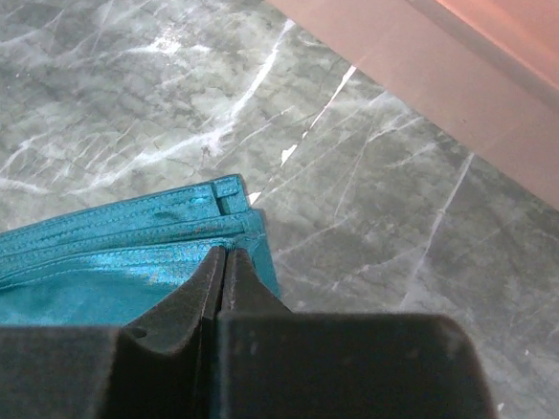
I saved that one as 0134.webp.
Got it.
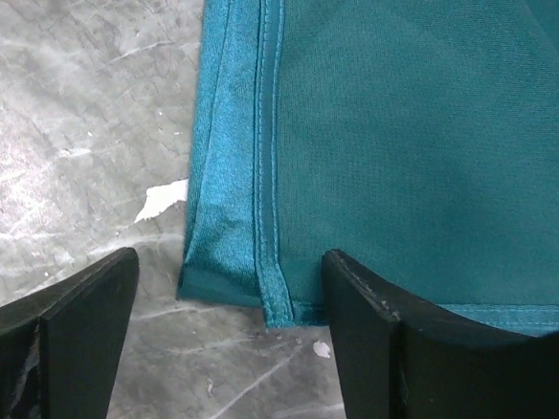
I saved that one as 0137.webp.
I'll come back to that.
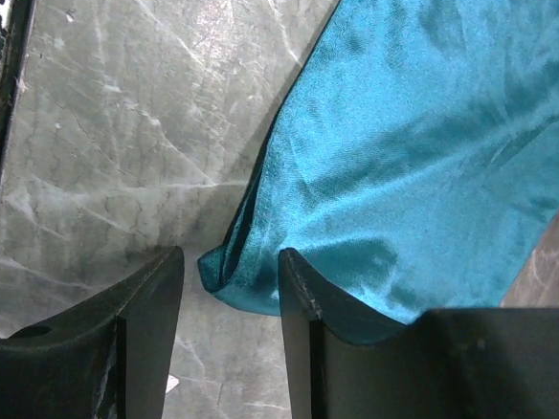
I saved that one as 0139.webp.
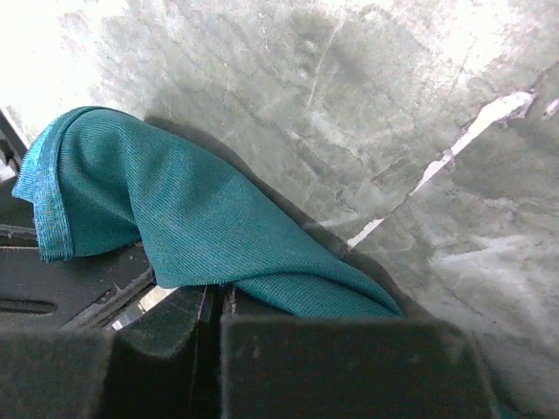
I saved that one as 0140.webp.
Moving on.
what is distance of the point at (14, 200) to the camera About 36.5 cm.
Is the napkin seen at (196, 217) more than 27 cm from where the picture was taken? No.
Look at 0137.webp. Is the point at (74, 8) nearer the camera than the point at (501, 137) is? Yes.
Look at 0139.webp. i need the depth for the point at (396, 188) About 20.4 cm.
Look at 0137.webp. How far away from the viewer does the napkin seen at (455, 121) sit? About 16.8 cm.
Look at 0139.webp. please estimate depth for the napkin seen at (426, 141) About 20.9 cm.
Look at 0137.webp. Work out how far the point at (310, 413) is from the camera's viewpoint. About 17.2 cm.
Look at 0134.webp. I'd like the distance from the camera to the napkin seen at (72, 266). About 19.2 cm.
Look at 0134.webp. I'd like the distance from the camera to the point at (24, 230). About 19.3 cm.
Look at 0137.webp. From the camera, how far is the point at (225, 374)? About 16.2 cm.
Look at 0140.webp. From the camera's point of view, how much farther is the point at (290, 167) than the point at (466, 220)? About 3.0 cm.
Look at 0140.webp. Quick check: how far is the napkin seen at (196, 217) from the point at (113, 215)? About 3.2 cm.
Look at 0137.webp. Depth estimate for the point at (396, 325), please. About 7.8 cm.
